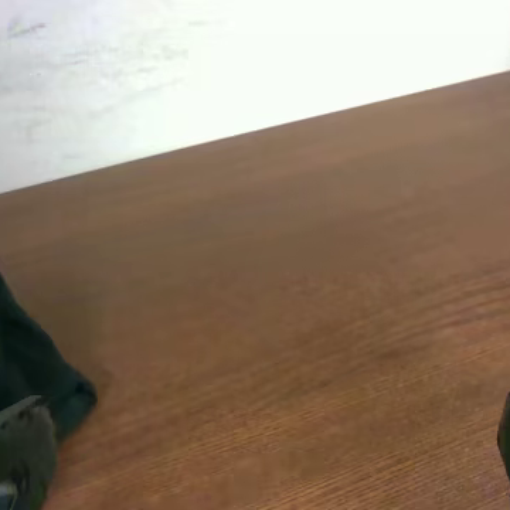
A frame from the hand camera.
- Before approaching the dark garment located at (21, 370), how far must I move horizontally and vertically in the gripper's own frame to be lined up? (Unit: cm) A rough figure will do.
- Left: 16 centimetres / down: 12 centimetres
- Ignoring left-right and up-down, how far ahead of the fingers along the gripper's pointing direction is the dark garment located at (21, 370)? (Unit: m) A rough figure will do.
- 0.15 metres
